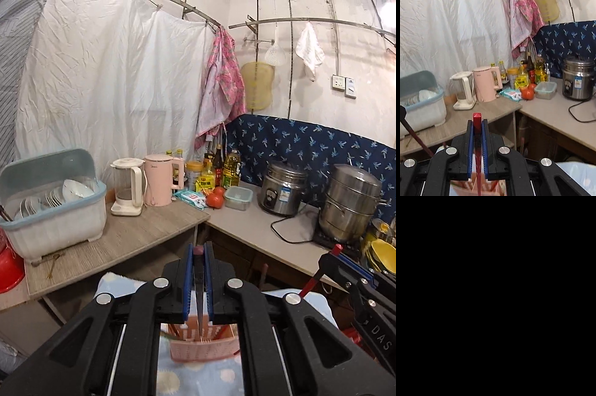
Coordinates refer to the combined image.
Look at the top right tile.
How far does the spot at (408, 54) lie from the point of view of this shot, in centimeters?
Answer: Approx. 71.8 cm
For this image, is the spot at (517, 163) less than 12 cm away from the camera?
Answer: Yes
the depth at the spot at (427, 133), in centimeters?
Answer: Approx. 66.3 cm
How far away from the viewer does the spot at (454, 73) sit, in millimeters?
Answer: Approx. 956 mm
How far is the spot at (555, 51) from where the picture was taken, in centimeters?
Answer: Approx. 114.4 cm
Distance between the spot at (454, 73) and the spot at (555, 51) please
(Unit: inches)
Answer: Approx. 36.3 in
